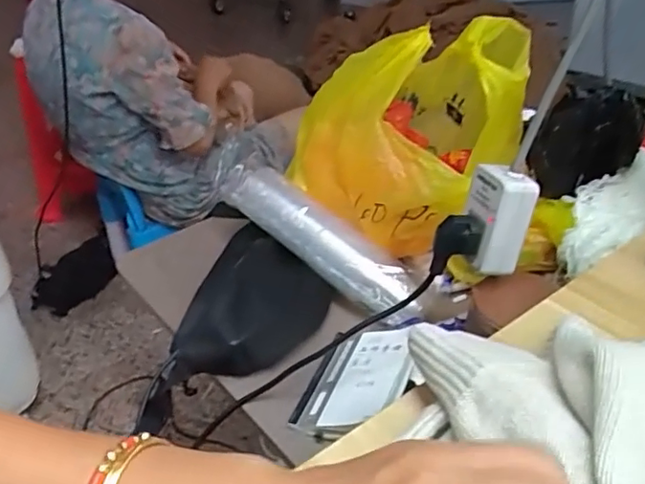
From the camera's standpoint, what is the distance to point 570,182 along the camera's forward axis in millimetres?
634

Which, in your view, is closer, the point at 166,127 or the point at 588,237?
the point at 588,237

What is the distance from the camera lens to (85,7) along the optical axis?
1.12m

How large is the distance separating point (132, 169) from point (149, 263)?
20.83 inches

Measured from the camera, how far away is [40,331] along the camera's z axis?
1445mm

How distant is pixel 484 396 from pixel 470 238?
0.22 meters

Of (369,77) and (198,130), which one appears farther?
(198,130)

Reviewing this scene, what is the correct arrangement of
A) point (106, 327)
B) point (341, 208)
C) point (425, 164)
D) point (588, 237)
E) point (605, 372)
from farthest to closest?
point (106, 327) > point (341, 208) > point (425, 164) > point (588, 237) > point (605, 372)

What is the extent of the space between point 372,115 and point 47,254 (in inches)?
54.71

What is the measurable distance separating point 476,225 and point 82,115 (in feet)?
3.00

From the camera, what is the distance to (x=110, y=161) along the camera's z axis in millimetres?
1230

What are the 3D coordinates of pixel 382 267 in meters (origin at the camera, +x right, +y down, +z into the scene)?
(0.067, 0.029, 0.674)

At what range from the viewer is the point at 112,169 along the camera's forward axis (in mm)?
1250

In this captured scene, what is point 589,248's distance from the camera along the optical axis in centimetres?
58.2

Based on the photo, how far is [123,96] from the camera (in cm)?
112.4

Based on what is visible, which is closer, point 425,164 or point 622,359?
point 622,359

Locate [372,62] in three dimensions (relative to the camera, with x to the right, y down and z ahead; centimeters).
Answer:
(5.9, -21.2, 70.7)

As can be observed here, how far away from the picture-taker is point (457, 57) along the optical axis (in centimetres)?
64.6

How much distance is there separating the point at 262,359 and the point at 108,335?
907 mm

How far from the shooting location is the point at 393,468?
22.3 cm

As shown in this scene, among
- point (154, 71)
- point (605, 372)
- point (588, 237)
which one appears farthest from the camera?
point (154, 71)

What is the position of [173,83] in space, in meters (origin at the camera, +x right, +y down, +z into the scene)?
(-0.278, -0.295, 1.117)

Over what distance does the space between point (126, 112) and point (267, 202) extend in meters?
0.57
